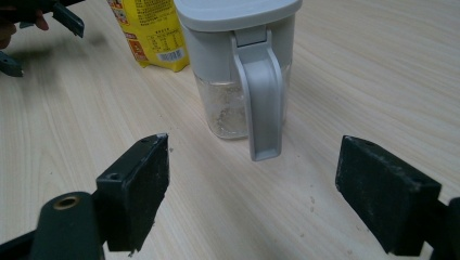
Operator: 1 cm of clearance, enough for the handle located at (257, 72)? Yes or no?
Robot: no
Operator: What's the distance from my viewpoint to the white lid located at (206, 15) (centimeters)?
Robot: around 12.7 cm
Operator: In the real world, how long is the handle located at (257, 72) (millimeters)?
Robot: around 83 mm
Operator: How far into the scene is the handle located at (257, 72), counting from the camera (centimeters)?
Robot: around 13.3 cm
